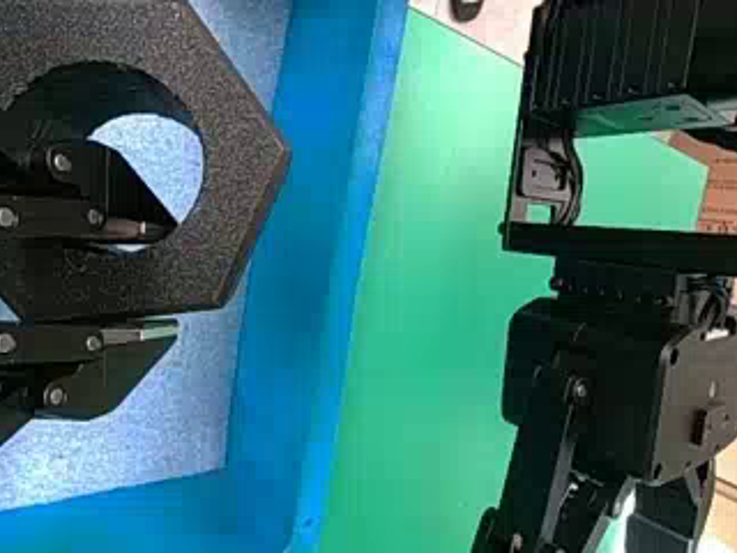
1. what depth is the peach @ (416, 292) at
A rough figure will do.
Not in frame
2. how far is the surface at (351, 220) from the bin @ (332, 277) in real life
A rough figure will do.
3 cm
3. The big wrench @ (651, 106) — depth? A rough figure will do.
Not visible
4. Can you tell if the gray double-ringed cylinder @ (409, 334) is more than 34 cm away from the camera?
Not found
